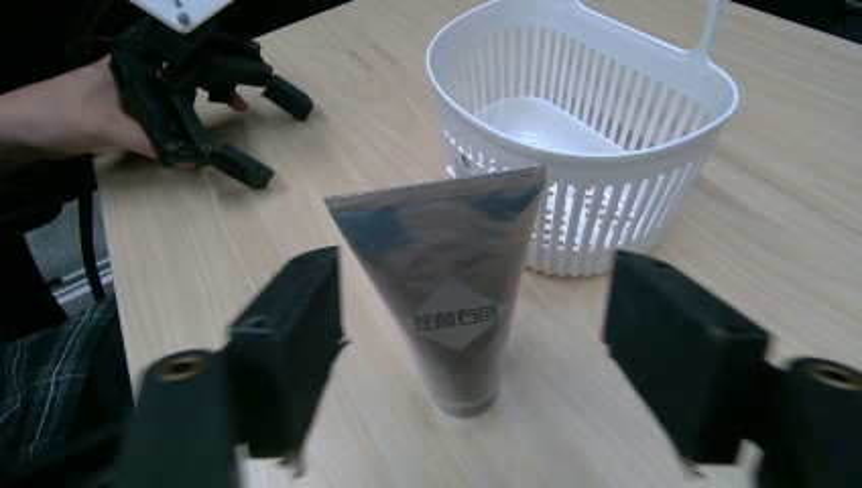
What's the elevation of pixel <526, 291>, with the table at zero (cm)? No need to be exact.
0
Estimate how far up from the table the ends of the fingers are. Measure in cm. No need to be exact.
14
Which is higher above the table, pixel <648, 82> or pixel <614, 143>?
pixel <648, 82>
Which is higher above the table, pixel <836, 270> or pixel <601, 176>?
pixel <601, 176>
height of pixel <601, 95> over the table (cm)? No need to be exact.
6
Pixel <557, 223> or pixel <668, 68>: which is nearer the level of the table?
pixel <557, 223>
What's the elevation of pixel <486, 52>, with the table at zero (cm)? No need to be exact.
7
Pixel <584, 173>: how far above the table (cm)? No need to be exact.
9
